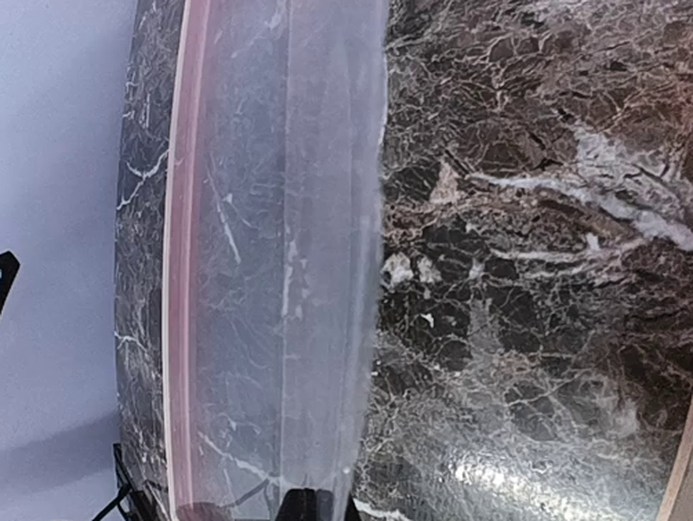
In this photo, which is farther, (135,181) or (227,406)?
(135,181)

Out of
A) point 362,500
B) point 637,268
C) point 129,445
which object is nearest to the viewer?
point 637,268

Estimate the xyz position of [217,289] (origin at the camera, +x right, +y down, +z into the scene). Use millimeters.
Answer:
(-79, 18, 282)

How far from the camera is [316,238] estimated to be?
204mm

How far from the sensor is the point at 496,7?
132 mm

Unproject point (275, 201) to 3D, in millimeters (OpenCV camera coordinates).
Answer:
(-35, -29, 231)

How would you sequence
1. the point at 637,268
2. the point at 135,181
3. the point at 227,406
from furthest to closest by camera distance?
1. the point at 135,181
2. the point at 227,406
3. the point at 637,268

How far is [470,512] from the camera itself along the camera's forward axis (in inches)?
5.50

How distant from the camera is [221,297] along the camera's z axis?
0.913ft

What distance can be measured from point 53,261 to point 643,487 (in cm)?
64.4

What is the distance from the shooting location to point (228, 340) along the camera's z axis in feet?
0.890

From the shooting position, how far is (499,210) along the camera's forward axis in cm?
13.6

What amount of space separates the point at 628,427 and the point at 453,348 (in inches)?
2.46

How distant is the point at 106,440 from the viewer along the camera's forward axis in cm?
60.1

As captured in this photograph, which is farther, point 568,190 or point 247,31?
point 247,31

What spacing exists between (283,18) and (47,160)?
466 millimetres

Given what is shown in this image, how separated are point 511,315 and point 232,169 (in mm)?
190

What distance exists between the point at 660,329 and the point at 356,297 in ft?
0.372

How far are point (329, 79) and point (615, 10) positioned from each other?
0.125 m

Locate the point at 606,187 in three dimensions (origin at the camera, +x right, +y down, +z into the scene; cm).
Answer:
(6.8, -1.9, 10.9)

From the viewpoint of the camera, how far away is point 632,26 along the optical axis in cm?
9.9

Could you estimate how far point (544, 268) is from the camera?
124mm

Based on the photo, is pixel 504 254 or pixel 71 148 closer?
pixel 504 254
